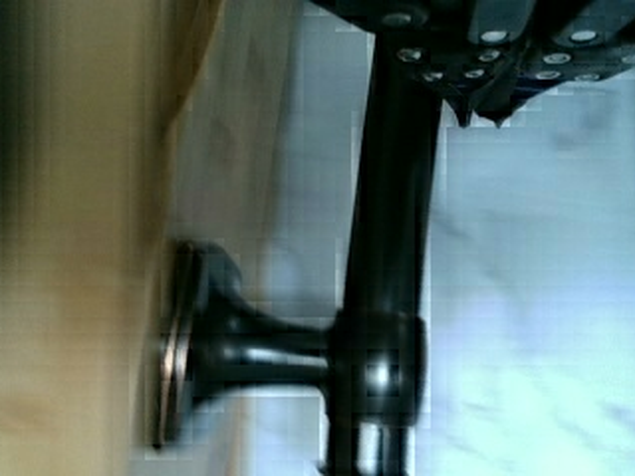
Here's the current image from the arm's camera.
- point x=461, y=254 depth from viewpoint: 248 mm
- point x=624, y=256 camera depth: 240 mm
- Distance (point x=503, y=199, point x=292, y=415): 123 mm
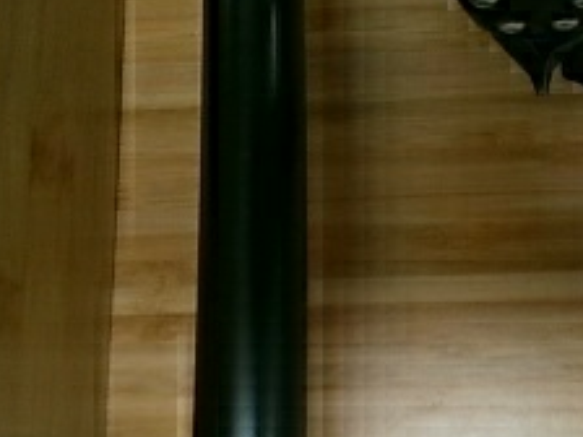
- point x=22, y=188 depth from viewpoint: 183 mm
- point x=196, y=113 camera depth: 238 mm
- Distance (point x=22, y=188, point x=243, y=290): 56 mm
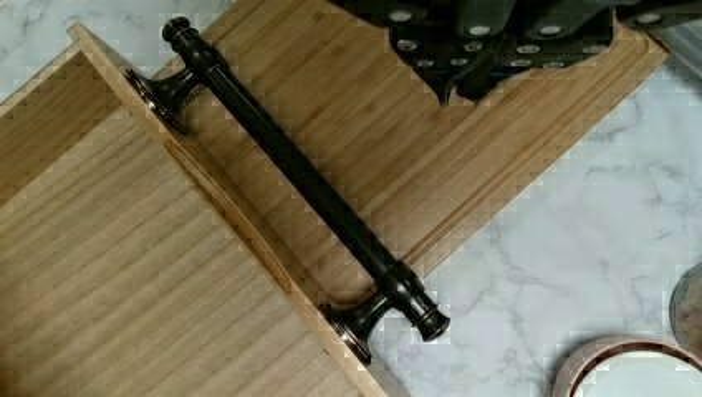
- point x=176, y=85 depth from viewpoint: 410 mm
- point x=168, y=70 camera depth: 467 mm
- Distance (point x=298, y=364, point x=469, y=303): 149 mm
